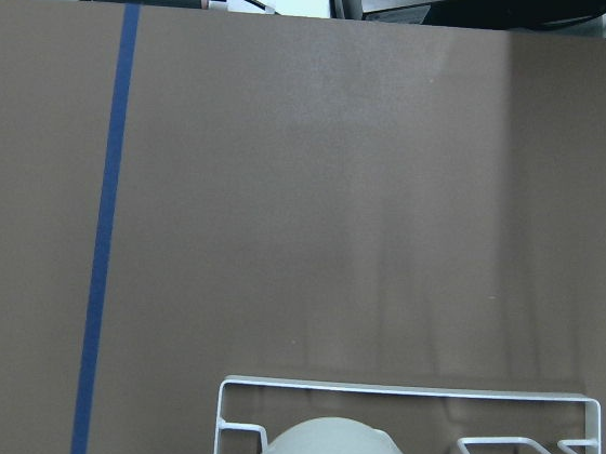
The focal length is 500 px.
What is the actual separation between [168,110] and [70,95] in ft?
0.21

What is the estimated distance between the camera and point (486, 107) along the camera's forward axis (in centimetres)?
33.2

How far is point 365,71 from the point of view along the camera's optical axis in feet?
1.09

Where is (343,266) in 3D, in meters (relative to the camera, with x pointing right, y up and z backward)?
(0.026, -0.025, -0.319)

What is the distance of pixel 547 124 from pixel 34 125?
33.5cm

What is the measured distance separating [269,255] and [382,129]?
0.362 feet

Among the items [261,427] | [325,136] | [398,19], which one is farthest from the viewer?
[398,19]

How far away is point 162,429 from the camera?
12.03 inches

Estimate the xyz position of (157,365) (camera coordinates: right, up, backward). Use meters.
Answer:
(-0.091, -0.087, -0.310)

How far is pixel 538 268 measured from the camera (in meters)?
0.32

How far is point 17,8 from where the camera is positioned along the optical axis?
0.33 metres

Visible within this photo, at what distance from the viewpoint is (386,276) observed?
319mm

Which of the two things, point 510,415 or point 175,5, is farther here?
point 175,5

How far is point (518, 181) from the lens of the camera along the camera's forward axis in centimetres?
32.7

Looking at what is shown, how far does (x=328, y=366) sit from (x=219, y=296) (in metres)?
0.08

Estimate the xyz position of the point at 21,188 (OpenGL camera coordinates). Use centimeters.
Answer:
(-18.1, 2.5, -31.8)

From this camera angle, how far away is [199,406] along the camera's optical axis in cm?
30.8

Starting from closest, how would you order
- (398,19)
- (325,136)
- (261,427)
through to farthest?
(261,427)
(325,136)
(398,19)

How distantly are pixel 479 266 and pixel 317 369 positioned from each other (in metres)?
0.12

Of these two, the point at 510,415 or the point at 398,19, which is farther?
the point at 398,19

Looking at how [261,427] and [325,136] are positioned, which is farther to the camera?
[325,136]

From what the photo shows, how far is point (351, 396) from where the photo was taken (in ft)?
1.01

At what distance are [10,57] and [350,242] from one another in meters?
0.25
